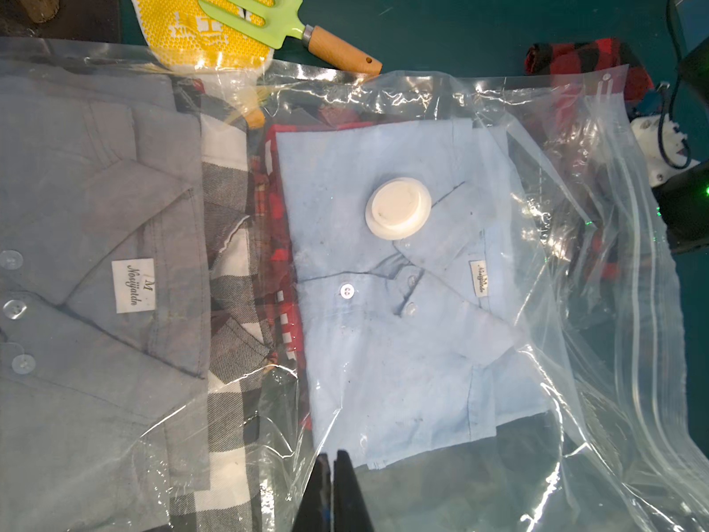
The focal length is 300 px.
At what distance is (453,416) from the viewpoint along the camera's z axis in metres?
0.238

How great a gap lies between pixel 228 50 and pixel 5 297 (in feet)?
0.843

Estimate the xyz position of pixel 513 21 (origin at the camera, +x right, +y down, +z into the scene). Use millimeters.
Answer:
(210, -306, 417)

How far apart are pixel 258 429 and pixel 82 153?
0.213m

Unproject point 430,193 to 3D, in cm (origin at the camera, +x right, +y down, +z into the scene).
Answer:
(5.9, -5.4, 24.2)

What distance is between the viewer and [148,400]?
0.176 meters

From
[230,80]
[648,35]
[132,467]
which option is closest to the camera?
[132,467]

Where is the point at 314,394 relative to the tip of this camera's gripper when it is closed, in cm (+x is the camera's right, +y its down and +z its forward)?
(-2.2, 3.4, 11.6)

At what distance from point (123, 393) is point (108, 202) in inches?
4.47

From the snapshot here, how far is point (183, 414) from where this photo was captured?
0.185 metres

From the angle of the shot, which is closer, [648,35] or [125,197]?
[125,197]

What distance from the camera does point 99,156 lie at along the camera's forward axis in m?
0.186

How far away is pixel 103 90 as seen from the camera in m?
0.203

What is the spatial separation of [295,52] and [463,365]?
0.330 meters

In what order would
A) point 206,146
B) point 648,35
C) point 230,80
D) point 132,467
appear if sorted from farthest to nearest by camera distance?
point 648,35, point 230,80, point 206,146, point 132,467

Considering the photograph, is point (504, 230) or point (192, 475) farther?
point (504, 230)

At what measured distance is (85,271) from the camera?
174mm

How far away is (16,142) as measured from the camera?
0.571 feet

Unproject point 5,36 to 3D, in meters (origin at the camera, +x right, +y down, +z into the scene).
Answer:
(-0.300, -0.186, 0.236)

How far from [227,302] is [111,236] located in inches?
3.24

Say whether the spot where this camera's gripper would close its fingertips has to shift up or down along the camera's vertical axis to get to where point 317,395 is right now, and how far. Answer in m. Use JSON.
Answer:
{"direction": "down", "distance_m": 0.036}

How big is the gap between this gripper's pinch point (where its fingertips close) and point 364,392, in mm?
128

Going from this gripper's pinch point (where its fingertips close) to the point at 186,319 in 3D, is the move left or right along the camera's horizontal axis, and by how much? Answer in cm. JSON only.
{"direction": "left", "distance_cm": 10.5}

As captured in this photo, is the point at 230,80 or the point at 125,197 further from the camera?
the point at 230,80

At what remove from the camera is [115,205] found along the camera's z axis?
18.3cm

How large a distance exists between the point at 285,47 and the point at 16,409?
0.353 metres

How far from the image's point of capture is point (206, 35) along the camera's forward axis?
0.275 metres
